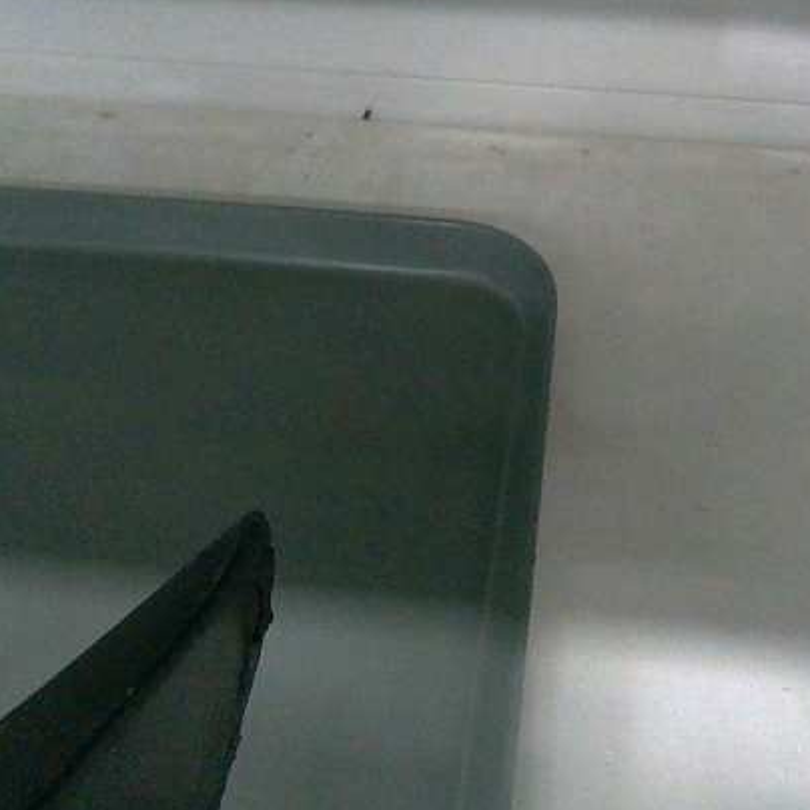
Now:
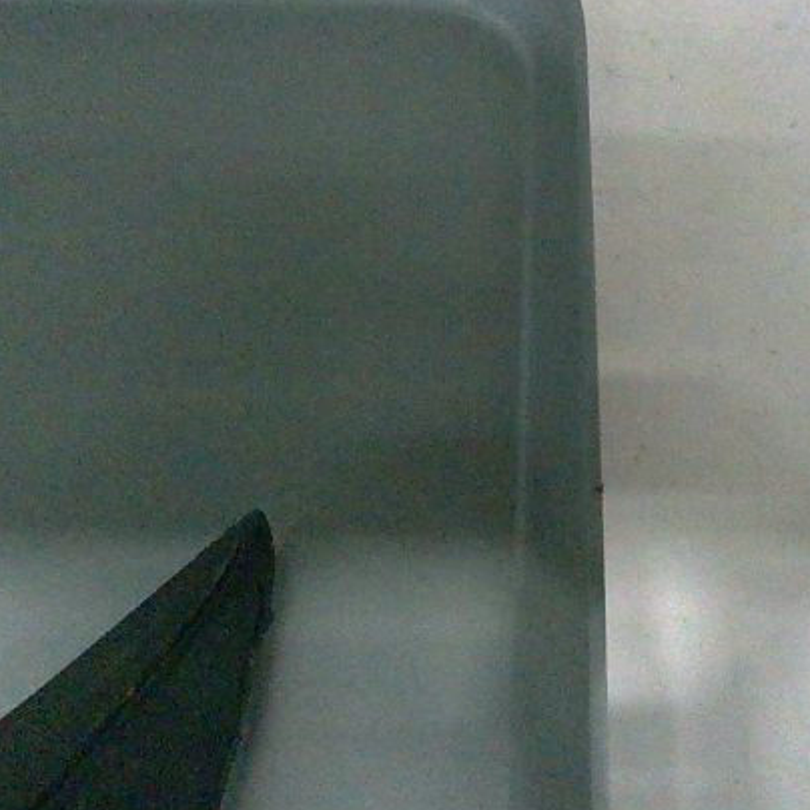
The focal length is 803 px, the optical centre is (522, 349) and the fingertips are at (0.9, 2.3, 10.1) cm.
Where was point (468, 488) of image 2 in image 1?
[448, 573]
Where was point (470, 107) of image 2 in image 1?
[483, 340]
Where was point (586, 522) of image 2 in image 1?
[521, 575]
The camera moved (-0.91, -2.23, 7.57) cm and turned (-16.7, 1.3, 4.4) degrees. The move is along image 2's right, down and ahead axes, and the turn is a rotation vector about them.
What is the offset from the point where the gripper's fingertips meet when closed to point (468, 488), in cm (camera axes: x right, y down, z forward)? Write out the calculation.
Match in image 1: (448, 573)
Lens distortion: small
Corrected for the turn = (448, 573) rotated by (16.7, -1.3, -4.4) degrees = (441, 339)
Shift in y = 339 - 488 = -149 px
Pixels from centre = 339 - 349 = -10 px
Depth = (focal length · move down - pixels from centre · move ahead) / shift = (803 · (-2.23) - (-10) · 7.57) / (-149) = (-1790.69 - (-75.7)) / (-149) = -1714.99 / (-149) = 11.5 cm
Right of the camera = (x - centre x) · depth / focal length = (468 - 522) · 11.5 / 803 = -0.8 cm
Down from the camera = (y - centre y) · depth / focal length = (488 - 349) · 11.5 / 803 = 2.0 cm
From the fingertips = (right, down, depth) - fingertips = (-0.8, 2.0, 11.5) - (0.9, 2.3, 10.1) = (-1.7, -0.3, 1.4) cm
Between the fingers? maybe
